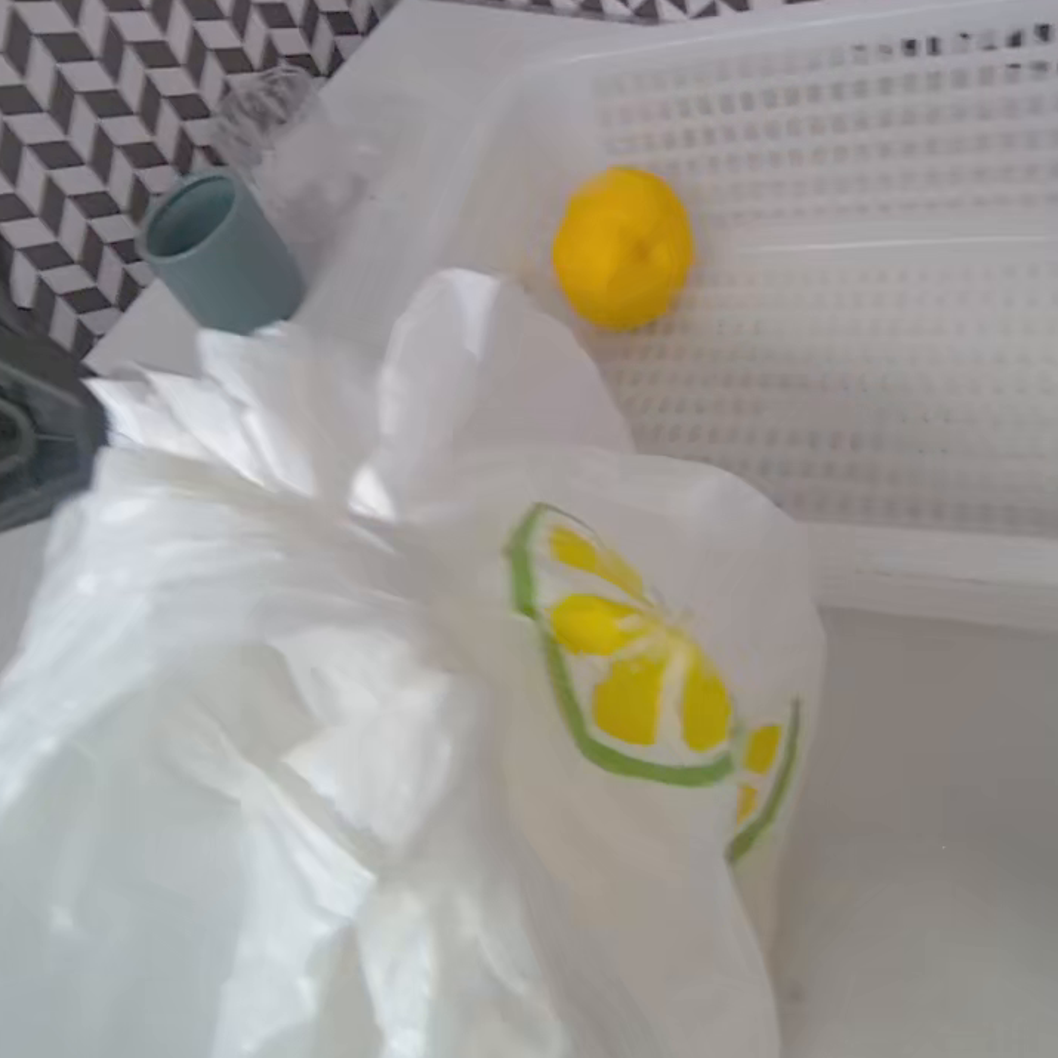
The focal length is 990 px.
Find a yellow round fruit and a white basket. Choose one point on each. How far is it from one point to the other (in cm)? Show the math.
Yellow round fruit: pixel (622, 256), depth ≈ 49.4 cm
White basket: pixel (1015, 336), depth ≈ 45.1 cm
Offset in the image plane ≈ 17.8 cm
Depth offset = 49.4 - 45.1 = 4.3 cm
Straight-line distance = √(offset in the image plane² + depth offset²) = √(17.8² + 4.3²) = 18.3 cm
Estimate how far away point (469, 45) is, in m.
0.734
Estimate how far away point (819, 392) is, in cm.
47.3
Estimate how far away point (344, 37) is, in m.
0.816
